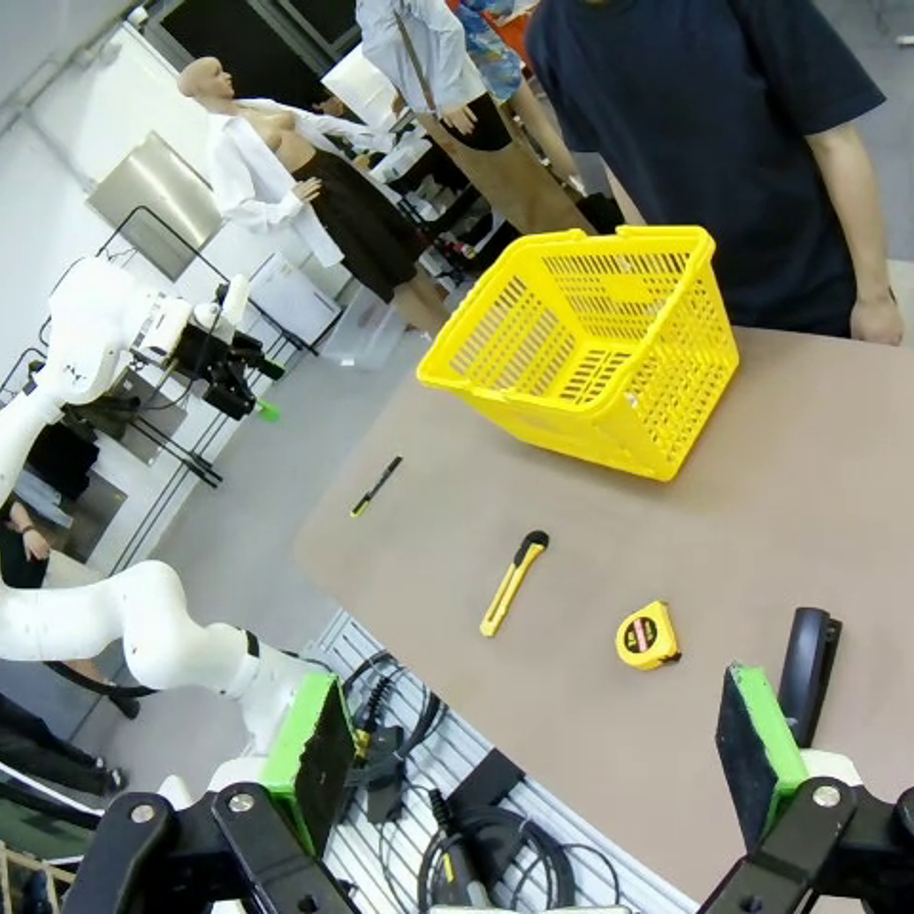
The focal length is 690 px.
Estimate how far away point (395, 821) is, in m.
0.910
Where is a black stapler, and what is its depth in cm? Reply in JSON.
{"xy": [806, 663], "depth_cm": 52.3}
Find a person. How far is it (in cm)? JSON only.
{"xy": [735, 115], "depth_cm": 74.0}
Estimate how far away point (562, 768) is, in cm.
65.7
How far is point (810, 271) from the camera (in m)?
0.889
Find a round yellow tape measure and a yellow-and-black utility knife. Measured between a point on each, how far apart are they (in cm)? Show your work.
Round yellow tape measure: at (644, 635), depth ≈ 66.8 cm
Yellow-and-black utility knife: at (511, 585), depth ≈ 83.2 cm
Difference in the image plane ≈ 13.8 cm
Depth difference = 83.2 - 66.8 = 16.4 cm
Distance = √(difference in the image plane² + depth difference²) = √(13.8² + 16.4²) = 21.4 cm
